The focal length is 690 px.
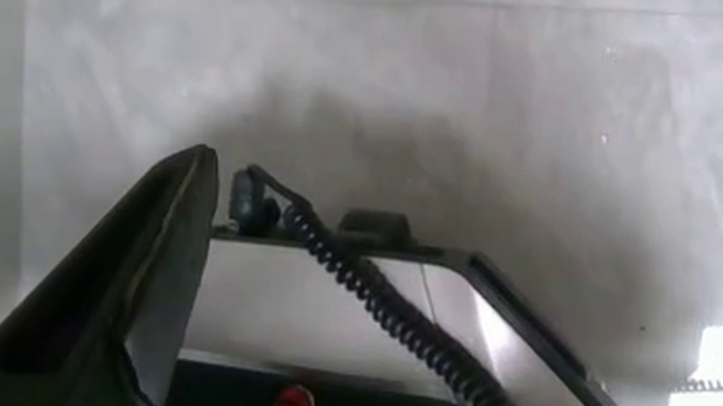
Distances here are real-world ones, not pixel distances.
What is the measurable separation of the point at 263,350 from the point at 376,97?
30.7cm

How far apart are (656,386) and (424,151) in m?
0.325

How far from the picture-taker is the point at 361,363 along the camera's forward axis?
0.491 meters

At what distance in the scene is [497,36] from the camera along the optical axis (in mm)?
669

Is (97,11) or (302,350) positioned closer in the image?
(302,350)

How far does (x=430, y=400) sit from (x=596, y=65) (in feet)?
1.175

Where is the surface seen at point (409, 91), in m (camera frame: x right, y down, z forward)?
(0.050, -0.115, 0.702)

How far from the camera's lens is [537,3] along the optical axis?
2.148 ft

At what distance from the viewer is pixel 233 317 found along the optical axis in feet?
1.700

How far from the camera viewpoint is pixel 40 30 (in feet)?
2.742

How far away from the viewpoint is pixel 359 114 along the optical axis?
2.366 ft

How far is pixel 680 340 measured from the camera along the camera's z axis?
2.095 ft

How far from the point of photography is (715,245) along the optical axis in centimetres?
61.9

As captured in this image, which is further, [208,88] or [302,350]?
[208,88]

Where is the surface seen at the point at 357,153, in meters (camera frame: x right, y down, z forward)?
(-0.003, -0.052, 0.725)

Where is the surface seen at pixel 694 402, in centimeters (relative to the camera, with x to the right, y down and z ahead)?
(32.1, 19.3, 64.0)

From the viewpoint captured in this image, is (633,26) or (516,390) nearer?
(516,390)

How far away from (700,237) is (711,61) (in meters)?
0.165

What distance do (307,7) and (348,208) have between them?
0.711ft

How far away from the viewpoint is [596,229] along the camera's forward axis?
65.3cm

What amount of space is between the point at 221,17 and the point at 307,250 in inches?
15.05
